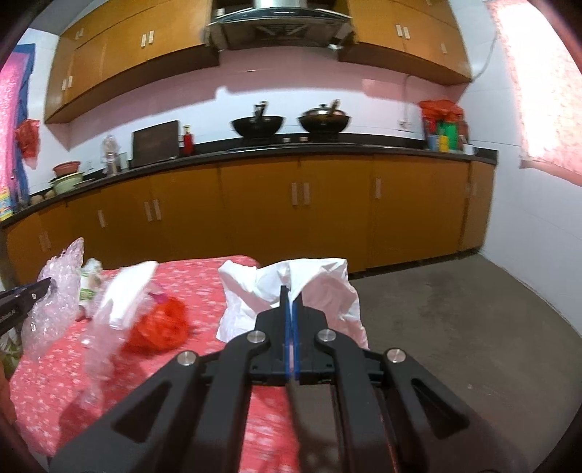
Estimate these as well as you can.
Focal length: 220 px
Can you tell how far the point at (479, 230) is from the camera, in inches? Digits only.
49.6
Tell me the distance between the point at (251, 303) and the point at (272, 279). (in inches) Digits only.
0.9
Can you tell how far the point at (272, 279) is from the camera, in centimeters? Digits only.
13.2
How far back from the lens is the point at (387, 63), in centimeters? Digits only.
118.4
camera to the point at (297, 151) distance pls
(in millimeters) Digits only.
978
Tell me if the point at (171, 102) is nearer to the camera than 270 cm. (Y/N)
Y.
